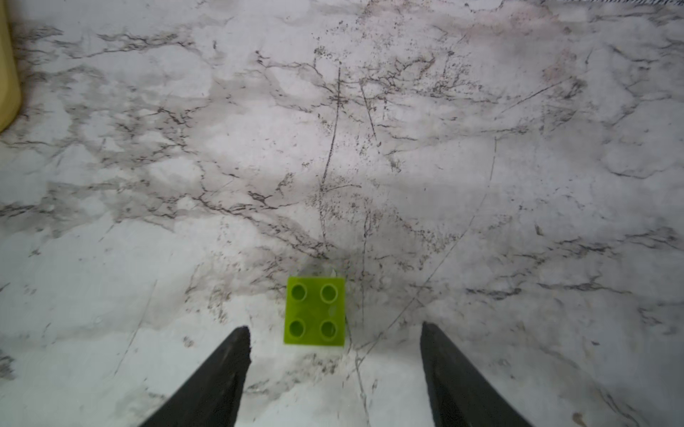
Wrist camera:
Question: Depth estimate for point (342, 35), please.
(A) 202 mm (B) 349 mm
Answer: A

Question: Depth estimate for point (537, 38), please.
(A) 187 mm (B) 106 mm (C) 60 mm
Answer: A

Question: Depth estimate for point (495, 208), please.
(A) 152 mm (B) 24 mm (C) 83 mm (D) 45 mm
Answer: A

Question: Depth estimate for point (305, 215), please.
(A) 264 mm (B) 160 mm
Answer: B

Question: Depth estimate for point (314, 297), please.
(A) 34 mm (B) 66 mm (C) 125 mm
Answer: C

